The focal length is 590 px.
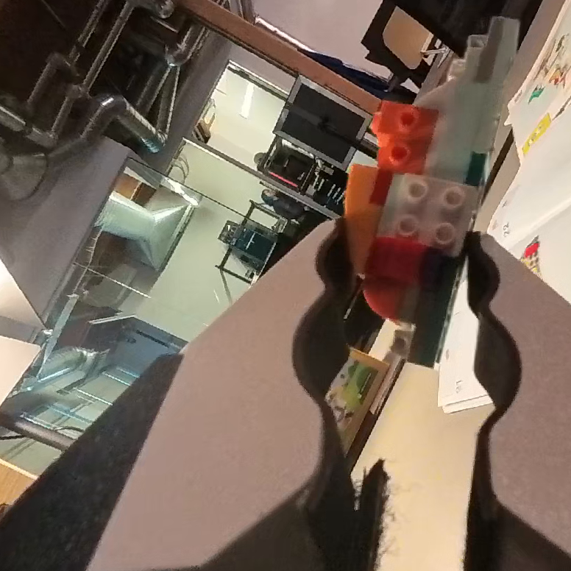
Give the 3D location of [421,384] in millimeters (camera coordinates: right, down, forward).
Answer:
(112, 79, 454)

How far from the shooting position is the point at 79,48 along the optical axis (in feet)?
16.791

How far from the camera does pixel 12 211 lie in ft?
17.252

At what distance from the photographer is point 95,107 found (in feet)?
16.649

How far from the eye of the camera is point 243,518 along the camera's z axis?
7.1 centimetres

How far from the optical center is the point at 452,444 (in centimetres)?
34.1

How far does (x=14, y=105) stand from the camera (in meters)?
4.504

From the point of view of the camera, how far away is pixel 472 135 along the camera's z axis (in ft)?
0.410

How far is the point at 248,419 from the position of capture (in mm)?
85

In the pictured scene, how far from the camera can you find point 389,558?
35.1 centimetres
